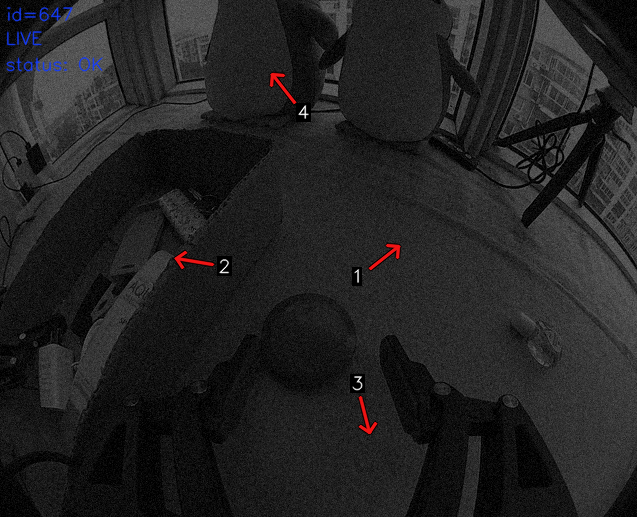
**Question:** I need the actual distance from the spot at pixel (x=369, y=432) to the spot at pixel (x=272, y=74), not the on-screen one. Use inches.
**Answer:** 13.5 in

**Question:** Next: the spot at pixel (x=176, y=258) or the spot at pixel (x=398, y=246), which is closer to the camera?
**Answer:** the spot at pixel (x=176, y=258)

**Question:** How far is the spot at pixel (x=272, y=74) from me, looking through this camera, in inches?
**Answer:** 8.3 in

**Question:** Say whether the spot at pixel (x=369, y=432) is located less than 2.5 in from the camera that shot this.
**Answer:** no

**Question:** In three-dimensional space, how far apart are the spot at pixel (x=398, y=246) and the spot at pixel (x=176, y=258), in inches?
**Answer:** 5.6 in

